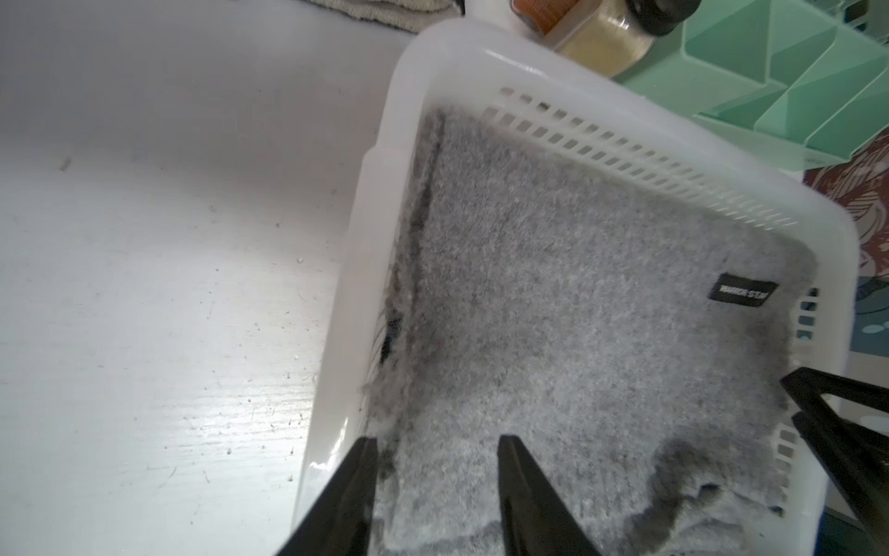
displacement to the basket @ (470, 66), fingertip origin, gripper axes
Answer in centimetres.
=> 1.2 cm to the right, 10.1 cm up and 8.6 cm forward.
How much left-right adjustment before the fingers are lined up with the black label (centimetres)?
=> 18.9 cm to the right.
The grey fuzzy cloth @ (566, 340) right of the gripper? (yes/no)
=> Yes.
